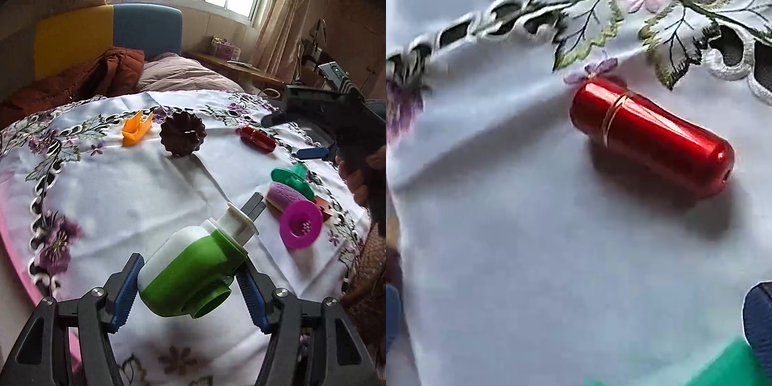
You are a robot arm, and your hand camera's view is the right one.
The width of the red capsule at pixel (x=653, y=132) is 2.4 centimeters.
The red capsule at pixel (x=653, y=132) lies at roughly 16.2 centimeters from the camera.
